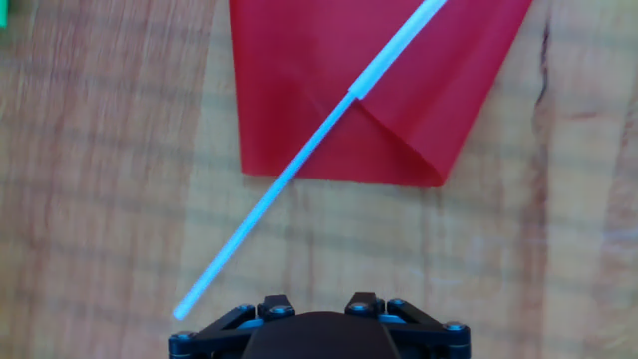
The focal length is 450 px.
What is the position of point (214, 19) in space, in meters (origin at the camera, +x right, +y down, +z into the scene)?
(-0.073, -0.112, 0.304)

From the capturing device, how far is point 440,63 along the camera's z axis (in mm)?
287

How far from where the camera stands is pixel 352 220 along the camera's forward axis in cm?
30.2

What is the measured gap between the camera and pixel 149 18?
0.308 metres

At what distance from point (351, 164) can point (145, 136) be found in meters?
0.144

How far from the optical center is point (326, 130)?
0.300 meters

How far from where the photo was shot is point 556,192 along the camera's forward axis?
29.0 cm

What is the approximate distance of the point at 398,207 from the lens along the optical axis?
299mm

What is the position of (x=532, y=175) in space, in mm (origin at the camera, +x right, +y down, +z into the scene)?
(135, -7, 291)

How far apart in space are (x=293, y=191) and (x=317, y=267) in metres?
0.054

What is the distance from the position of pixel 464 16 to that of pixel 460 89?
47 millimetres

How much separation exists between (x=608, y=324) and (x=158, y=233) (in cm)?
30.6

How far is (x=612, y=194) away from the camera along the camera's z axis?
0.287 m

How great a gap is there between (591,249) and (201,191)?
0.259 meters

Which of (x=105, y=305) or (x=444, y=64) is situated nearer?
(x=444, y=64)

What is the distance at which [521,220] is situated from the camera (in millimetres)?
293

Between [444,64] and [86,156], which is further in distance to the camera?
[86,156]

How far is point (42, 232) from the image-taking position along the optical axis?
322mm

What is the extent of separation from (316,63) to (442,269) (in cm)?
16.0

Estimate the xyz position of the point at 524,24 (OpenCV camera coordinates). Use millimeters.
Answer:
(128, -102, 287)
